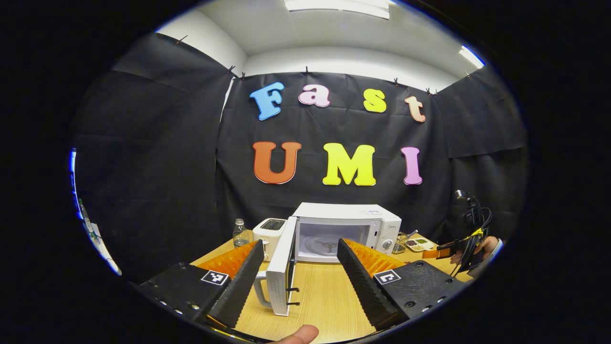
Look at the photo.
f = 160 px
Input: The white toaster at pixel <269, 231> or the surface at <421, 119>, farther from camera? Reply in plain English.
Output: The more distant is the surface at <421, 119>.
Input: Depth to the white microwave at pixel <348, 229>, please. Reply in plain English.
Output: About 565 millimetres.
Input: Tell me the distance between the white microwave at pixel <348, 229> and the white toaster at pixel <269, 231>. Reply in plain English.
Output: Just about 310 millimetres.
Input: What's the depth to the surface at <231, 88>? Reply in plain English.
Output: Estimated at 916 millimetres.
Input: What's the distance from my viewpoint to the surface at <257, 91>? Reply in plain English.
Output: 941 millimetres, roughly.
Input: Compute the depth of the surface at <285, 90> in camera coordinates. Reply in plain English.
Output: Its depth is about 945 millimetres.
